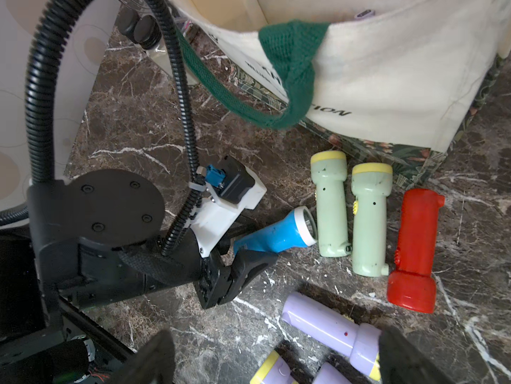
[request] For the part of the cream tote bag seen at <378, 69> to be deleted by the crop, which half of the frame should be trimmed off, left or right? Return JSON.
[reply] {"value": "right"}
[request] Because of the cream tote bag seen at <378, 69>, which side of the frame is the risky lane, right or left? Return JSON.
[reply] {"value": "right"}
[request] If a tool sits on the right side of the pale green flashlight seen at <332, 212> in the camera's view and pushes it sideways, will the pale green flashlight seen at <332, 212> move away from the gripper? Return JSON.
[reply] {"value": "no"}
